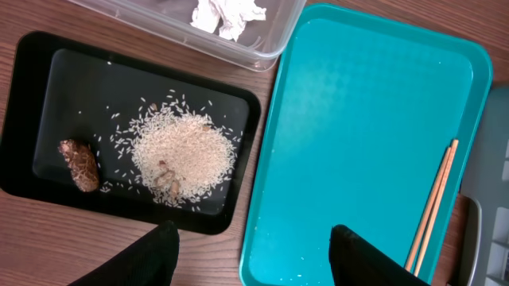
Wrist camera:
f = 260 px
Q1. Work out how far the gripper fingertips are from the black tray at (75, 79). No need to be exact.
A1. That's about 13 inches.

Q2. Operator check: the teal tray at (384, 82) left or right of TCP?
A2. right

Q3. How far apart are the jaw tips and the chopstick at (455, 142)? No need to be exact.
A3. About 17 inches from the chopstick at (455, 142).

Q4. Report the distance the teal tray at (384, 82) lies ahead of the fingertips along the gripper's heading. No need to be exact.
A4. Around 12 inches to go.

